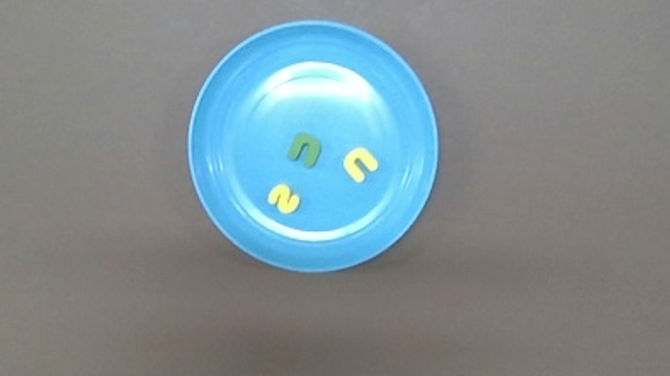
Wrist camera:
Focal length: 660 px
the blue plate est. width - 7.7 in.
depth reading for the blue plate - 21.1 in.
